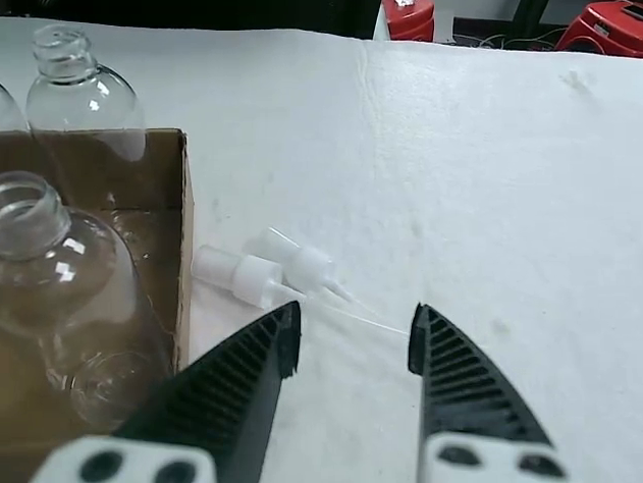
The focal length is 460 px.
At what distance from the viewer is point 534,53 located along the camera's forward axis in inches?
18.13

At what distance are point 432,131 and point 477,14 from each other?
70.40 inches

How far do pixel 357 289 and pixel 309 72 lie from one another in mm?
229

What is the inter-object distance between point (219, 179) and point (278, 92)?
114 millimetres

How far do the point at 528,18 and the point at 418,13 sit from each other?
0.69 m

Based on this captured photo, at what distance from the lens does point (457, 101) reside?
393mm

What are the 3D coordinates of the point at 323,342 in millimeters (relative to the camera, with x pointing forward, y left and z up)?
(236, -1, -52)

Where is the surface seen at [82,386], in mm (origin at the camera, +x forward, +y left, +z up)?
(209, 108, -65)

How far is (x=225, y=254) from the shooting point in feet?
0.84

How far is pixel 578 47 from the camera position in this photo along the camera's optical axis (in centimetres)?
133.6

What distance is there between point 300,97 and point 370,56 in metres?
0.10

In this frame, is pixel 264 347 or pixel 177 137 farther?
pixel 177 137

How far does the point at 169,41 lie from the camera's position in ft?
1.37

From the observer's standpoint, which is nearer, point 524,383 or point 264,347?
point 264,347

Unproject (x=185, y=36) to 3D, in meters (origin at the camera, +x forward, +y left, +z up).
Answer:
(0.425, 0.124, 0.188)

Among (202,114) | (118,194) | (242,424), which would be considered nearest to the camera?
(242,424)

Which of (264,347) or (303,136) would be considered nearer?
(264,347)

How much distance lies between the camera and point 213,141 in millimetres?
334

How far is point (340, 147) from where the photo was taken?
34.1 cm

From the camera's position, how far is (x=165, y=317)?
0.788ft

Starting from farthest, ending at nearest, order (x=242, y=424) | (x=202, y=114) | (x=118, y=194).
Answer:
1. (x=202, y=114)
2. (x=118, y=194)
3. (x=242, y=424)

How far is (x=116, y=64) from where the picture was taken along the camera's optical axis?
1.270 feet

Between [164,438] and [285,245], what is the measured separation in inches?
7.47
